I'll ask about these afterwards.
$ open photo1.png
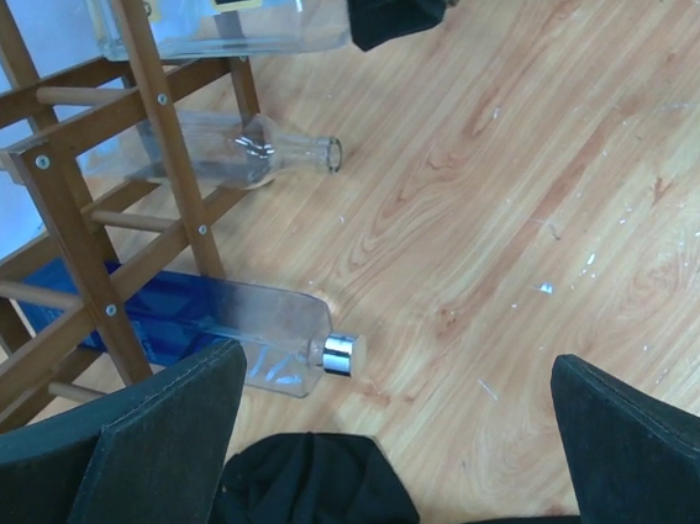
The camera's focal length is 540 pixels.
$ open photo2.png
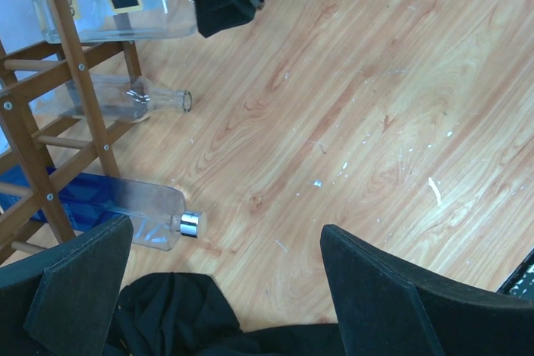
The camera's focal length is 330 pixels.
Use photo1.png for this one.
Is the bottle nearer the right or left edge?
Left.

